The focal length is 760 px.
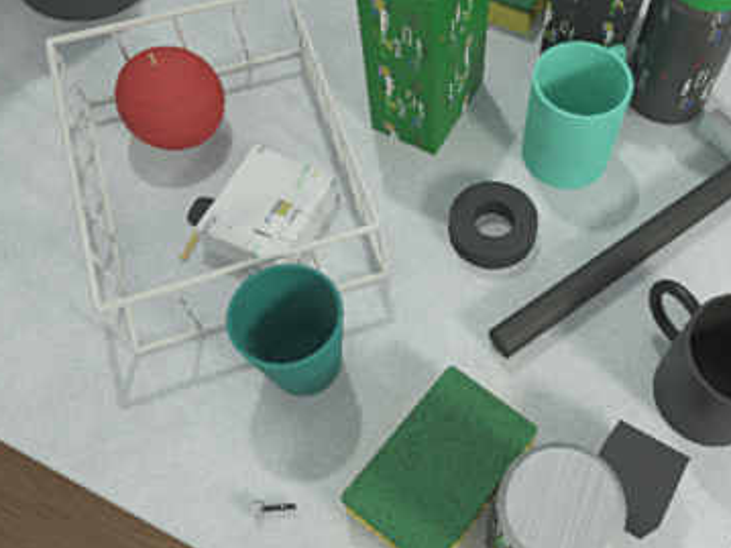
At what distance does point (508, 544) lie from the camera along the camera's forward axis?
14.68 inches

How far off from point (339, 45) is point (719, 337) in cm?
41.2

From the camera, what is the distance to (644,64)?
23.02 inches

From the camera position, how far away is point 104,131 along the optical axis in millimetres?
664

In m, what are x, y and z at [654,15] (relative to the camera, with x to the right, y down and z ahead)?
(0.216, -0.195, 0.549)

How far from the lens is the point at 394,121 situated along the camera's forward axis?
61.7cm

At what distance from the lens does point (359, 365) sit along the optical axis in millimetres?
546

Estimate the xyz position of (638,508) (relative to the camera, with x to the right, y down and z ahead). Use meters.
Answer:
(0.163, 0.141, 0.434)

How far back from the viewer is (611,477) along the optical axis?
374 mm

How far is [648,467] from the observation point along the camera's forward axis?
44.4cm

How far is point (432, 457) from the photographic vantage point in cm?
47.6

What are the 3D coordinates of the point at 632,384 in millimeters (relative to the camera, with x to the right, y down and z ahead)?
(190, 79, 520)

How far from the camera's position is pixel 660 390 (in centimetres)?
49.7
